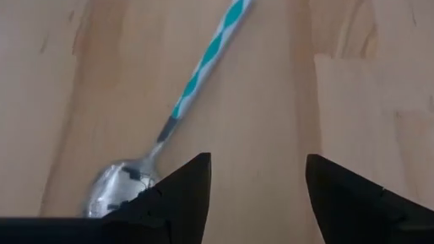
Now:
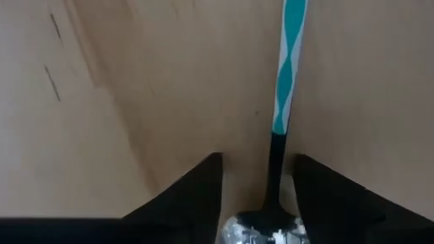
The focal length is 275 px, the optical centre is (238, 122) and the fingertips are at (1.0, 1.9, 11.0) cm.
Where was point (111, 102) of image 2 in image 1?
[75, 67]
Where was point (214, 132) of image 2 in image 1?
[132, 111]
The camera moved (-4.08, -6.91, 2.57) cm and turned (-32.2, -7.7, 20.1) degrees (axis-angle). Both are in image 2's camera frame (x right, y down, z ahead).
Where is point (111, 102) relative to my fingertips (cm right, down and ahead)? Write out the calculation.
Match in image 1: (75, 67)
Lens distortion: small
Corrected for the turn = (75, 67) rotated by (32.2, 7.7, -20.1) degrees = (50, -45)
Disparity in y = -45 - 102 = -147 px
Pixels from centre = -45 - 122 = -167 px
Depth = (focal length * move down - pixels from centre * move ahead) / disparity = (275 * (-6.91) - (-167) * 2.57) / (-147) = (-1900.25 - (-429.19)) / (-147) = -1471.06 / (-147) = 10.0 cm
Right of the camera = (x - centre x) * depth / focal length = (111 - 238) * 10.0 / 275 = -4.6 cm
Down from the camera = (y - centre y) * depth / focal length = (102 - 122) * 10.0 / 275 = -0.7 cm
Offset = (right, down, depth) - fingertips = (-4.6, -0.7, 10.0) - (1.0, 1.9, 11.0) = (-5.6, -2.6, -1.0) cm
If I closed now, would that point be between the fingertips? no
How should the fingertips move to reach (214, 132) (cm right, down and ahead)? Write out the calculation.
Match in image 1: (132, 111)
Lens distortion: small
Corrected for the turn = (132, 111) rotated by (32.2, 7.7, -20.1) degrees = (133, -19)
Disparity in y = -19 - 132 = -151 px
Pixels from centre = -19 - 122 = -141 px
Depth = (focal length * move down - pixels from centre * move ahead) / disparity = (275 * (-6.91) - (-141) * 2.57) / (-151) = (-1900.25 - (-362.37)) / (-151) = -1537.88 / (-151) = 10.2 cm
Right of the camera = (x - centre x) * depth / focal length = (214 - 238) * 10.2 / 275 = -0.9 cm
Down from the camera = (y - centre y) * depth / focal length = (132 - 122) * 10.2 / 275 = 0.4 cm
Offset = (right, down, depth) - fingertips = (-0.9, 0.4, 10.2) - (1.0, 1.9, 11.0) = (-1.9, -1.5, -0.8) cm
If I closed now, would that point be between the fingertips? maybe
